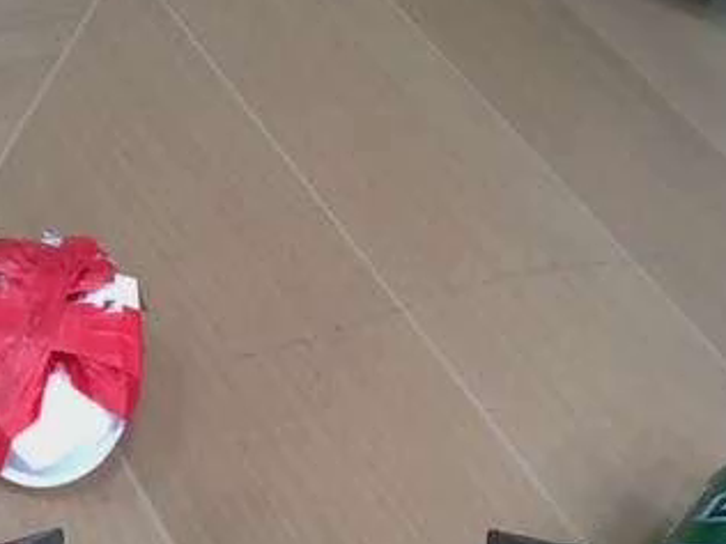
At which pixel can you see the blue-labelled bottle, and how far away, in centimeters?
not in this picture

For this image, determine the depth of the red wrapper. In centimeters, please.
around 25.9 centimetres

